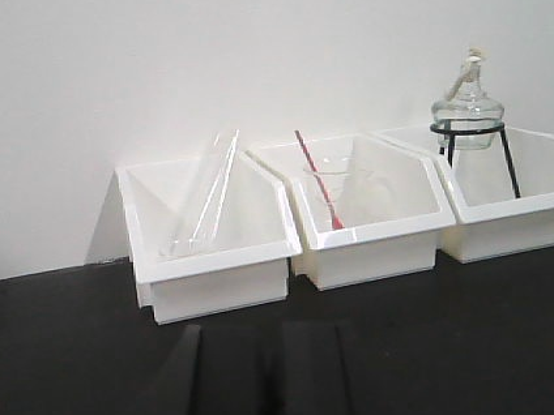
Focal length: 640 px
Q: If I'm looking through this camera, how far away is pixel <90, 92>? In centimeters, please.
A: about 72.6 cm
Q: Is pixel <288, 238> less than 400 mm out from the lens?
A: no
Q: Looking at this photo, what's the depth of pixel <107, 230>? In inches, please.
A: about 30.4 in
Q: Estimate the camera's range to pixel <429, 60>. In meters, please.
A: about 0.834 m
